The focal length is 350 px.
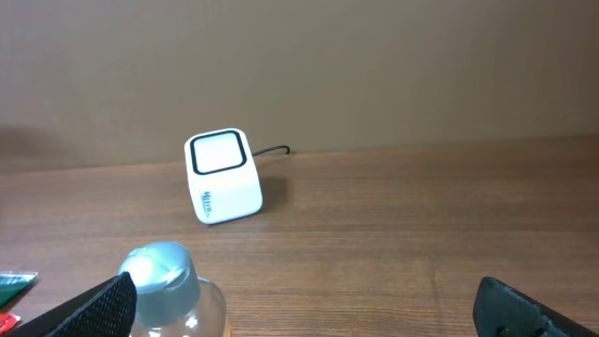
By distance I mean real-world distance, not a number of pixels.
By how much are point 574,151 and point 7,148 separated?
1037 mm

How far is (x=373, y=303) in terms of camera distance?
1.053 ft

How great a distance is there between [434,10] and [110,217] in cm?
56.8

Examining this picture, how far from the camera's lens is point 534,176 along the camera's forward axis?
18.86 inches

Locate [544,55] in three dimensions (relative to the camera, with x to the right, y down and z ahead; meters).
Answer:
(0.372, -0.171, 0.523)

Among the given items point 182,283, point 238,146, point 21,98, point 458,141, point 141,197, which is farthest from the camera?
point 21,98

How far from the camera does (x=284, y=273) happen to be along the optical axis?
371 millimetres

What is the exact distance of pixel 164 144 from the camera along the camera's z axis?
673 mm

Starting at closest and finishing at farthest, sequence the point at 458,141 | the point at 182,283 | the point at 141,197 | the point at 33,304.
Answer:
the point at 182,283 → the point at 33,304 → the point at 141,197 → the point at 458,141

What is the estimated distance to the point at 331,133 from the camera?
624 millimetres

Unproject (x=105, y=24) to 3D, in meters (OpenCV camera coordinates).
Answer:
(-0.320, -0.238, 0.580)

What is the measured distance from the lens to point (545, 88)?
0.545 metres

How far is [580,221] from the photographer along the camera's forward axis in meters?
0.385

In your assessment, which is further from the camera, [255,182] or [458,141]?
[458,141]

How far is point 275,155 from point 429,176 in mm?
272

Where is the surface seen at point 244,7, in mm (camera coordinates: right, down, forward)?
(-85, -249, 541)

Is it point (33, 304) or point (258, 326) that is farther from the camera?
point (33, 304)

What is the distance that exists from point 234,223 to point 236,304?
142 mm

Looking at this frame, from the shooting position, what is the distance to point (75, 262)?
43.3 centimetres

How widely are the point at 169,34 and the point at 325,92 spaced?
0.272m

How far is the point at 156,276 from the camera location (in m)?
0.148

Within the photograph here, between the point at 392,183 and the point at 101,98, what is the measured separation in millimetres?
536

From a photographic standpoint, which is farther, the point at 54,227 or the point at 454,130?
the point at 454,130
